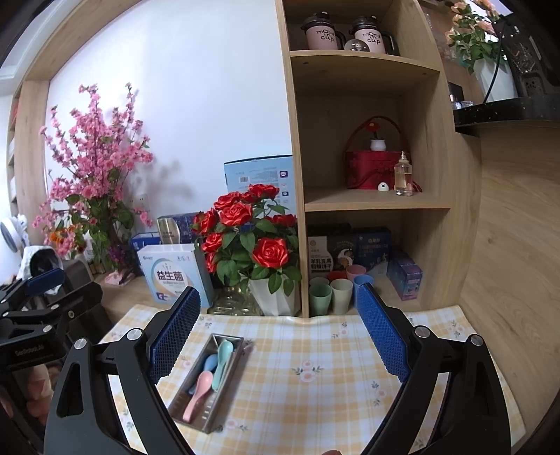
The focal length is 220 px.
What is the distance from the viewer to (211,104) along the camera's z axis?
78.2 cm

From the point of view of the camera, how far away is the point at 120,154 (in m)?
0.626

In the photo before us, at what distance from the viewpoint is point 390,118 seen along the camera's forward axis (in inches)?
26.86

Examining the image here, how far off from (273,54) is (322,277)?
0.928 metres

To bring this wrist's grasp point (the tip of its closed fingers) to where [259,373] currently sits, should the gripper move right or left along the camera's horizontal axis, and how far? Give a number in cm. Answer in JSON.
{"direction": "left", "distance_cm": 4.3}

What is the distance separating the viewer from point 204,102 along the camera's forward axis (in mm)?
782

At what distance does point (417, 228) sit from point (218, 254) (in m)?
0.669

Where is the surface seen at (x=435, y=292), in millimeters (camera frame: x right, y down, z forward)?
(501, 189, 525)

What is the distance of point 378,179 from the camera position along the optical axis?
0.630 m

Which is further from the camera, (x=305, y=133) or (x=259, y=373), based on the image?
(x=305, y=133)

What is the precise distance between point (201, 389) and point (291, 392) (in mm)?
205

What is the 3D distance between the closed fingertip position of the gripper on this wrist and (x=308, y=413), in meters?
0.391

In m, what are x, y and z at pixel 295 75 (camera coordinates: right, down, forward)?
(0.056, -0.451, 0.499)

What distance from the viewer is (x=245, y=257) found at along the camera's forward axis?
1.693ft

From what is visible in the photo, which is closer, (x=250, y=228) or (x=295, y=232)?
(x=250, y=228)

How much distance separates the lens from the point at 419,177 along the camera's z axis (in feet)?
1.999

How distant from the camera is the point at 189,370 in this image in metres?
0.444

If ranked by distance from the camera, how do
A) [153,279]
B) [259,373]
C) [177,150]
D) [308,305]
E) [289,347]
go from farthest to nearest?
[177,150] > [153,279] > [308,305] > [289,347] > [259,373]

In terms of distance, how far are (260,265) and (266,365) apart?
258 mm

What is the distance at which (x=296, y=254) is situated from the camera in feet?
1.890

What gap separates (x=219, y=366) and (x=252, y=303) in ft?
1.130

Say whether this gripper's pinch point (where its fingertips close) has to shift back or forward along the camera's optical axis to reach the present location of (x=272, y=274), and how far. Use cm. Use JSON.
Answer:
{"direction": "forward", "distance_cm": 38.6}

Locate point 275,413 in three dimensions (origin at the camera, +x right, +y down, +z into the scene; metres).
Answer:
(-0.001, 0.375, 0.333)

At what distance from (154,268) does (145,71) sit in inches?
39.09

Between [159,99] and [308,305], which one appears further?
[159,99]

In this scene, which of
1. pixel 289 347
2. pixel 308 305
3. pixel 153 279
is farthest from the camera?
pixel 153 279

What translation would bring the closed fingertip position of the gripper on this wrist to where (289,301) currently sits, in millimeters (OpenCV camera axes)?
(38, 169, 494)
